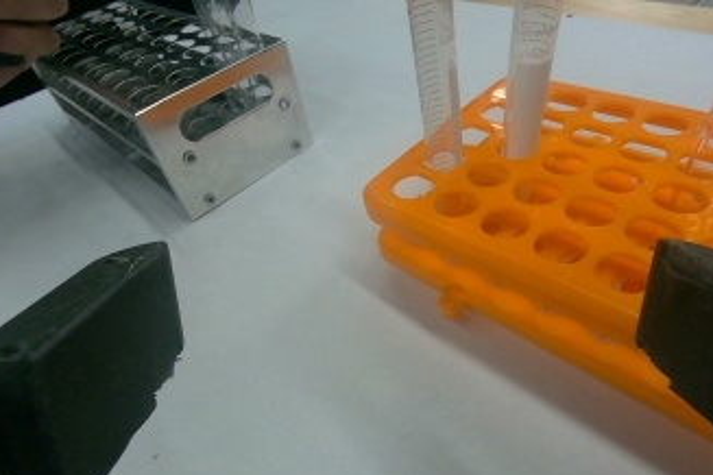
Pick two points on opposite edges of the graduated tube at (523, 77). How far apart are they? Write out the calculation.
Actual size ≈ 1.6 cm
Edges: (508, 75), (549, 81)
Size in the image = √((549 − 508)² + (81 − 75)²) = 41 px
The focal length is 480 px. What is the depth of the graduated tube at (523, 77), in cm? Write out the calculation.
Distance from the camera = focal length × actual size / size in the image = 480 × 1.6 / 41 = 18.7 cm
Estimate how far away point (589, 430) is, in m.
0.168
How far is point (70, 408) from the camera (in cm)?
6.1
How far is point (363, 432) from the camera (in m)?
0.182
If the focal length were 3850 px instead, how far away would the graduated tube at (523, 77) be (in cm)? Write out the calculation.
Distance from the camera = focal length × actual size / size in the image = 3850 × 1.6 / 41 = 150.2 cm
